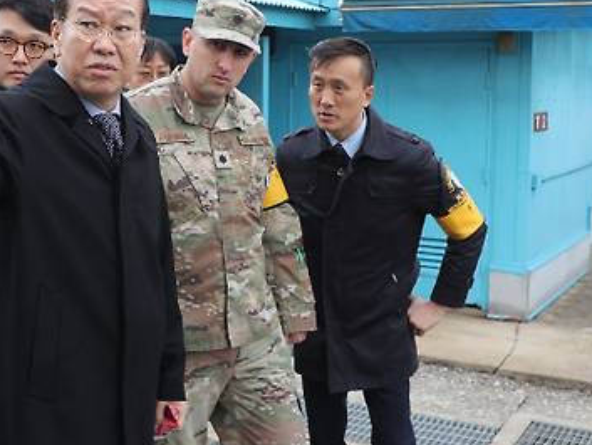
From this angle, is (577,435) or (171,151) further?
(577,435)

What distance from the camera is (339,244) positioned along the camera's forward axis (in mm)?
3308

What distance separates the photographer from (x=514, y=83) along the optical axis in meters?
6.78

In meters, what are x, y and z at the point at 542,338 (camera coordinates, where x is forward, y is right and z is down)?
(6.43, 1.76, 0.83)

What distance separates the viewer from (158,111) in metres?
2.82

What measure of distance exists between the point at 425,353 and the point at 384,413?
2.83m

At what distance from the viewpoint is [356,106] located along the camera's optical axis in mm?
3246

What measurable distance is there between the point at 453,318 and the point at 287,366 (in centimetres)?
413

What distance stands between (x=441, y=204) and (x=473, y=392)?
2557 millimetres

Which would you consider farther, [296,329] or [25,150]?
[296,329]

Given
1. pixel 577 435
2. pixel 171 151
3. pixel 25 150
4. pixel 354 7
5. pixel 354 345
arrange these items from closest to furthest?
pixel 25 150
pixel 171 151
pixel 354 345
pixel 577 435
pixel 354 7

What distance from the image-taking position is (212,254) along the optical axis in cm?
277

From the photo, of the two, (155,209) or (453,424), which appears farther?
(453,424)

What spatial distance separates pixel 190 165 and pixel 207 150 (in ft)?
0.29

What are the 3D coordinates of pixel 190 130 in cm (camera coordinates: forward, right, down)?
(283, -33, -29)

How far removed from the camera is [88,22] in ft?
6.93

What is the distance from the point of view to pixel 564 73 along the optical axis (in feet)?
25.0

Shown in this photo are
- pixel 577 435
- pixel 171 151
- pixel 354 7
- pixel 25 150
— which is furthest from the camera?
pixel 354 7

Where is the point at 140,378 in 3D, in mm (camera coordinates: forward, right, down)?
(2200, -379, 378)

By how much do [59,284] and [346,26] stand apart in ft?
16.6

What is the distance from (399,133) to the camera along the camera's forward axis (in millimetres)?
3379

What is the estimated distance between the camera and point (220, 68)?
2.82 meters

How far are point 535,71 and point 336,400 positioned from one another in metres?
4.16
